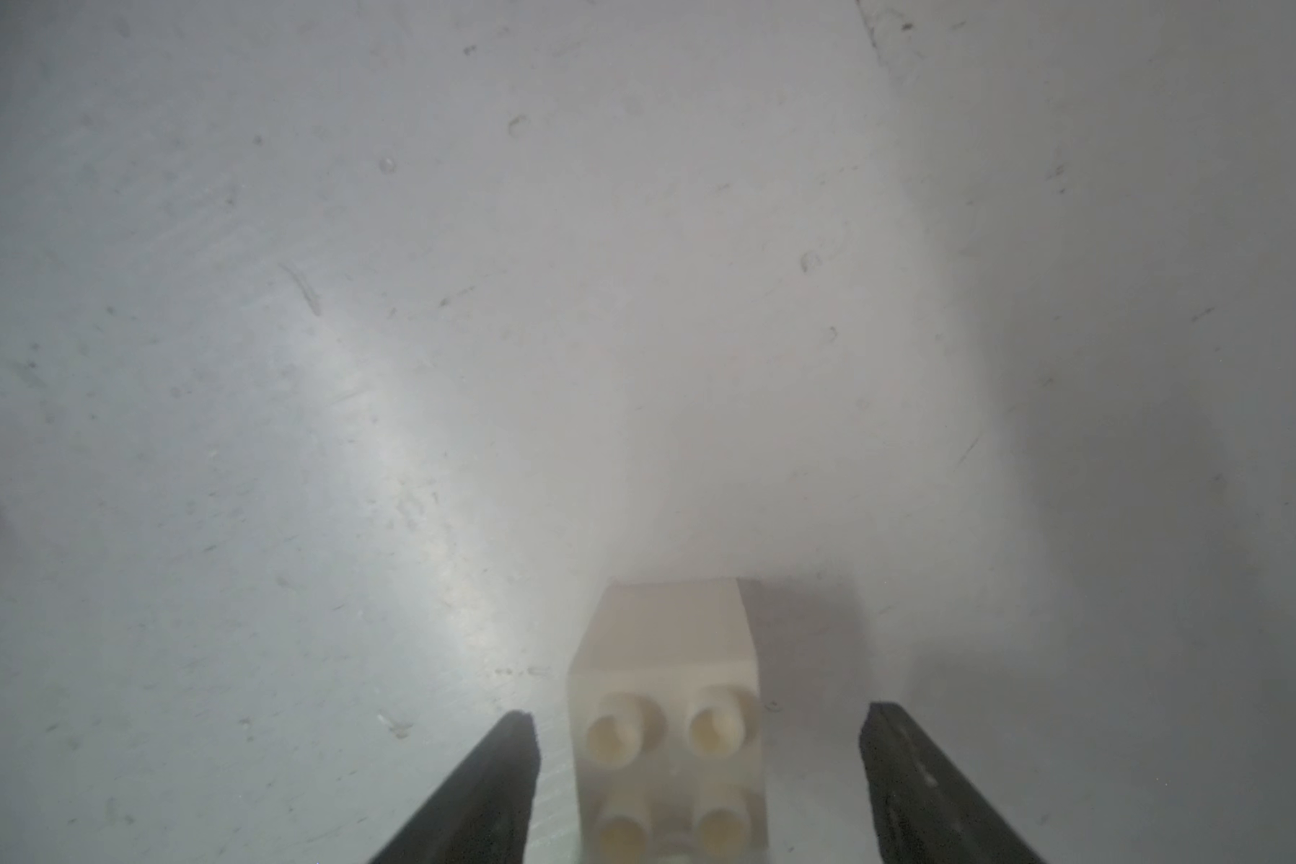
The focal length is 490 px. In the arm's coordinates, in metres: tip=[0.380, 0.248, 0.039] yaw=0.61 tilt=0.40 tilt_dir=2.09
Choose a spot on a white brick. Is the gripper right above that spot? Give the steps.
White brick: pixel (668, 731)
Going straight down, the gripper lands at: (672, 721)
Gap right in the image ≈ -0.002 m
Gap up in the image ≈ 0.008 m (as if seen from straight overhead; perspective puts the point's pixel below the landing spot)
Image right, in the arm's axes = (cos(yaw), sin(yaw)) = (cos(0.61), sin(0.61)) = (0.820, 0.573)
Image up, in the arm's axes = (-sin(yaw), cos(yaw)) = (-0.573, 0.820)
Move = gap right * image right + gap up * image up = -0.002 * (0.820, 0.573) + 0.008 * (-0.573, 0.820) = (-0.006, 0.005) m
Target = tip + move = (0.380, 0.248) + (-0.006, 0.005) = (0.374, 0.253) m
Distance to move = sqrt((-0.006)^2 + 0.005^2) = 0.008 m
Lined up (within 0.02 m)? 0.008 < 0.02, so yes
